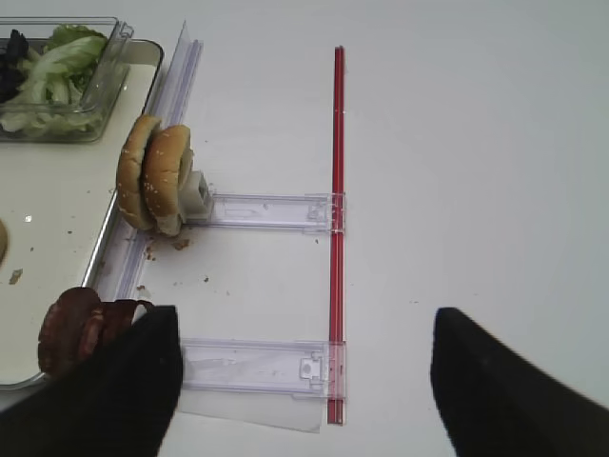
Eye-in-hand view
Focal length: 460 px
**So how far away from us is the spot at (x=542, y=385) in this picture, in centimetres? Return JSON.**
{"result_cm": 8.1}

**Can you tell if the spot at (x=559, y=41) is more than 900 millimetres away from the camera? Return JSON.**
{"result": false}

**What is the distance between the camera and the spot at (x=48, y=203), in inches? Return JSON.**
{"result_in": 16.1}

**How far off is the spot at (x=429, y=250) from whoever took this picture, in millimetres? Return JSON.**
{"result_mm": 382}

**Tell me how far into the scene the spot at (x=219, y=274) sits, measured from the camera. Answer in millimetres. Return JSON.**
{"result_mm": 371}

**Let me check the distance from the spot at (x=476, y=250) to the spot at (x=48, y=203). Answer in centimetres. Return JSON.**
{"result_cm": 36.7}

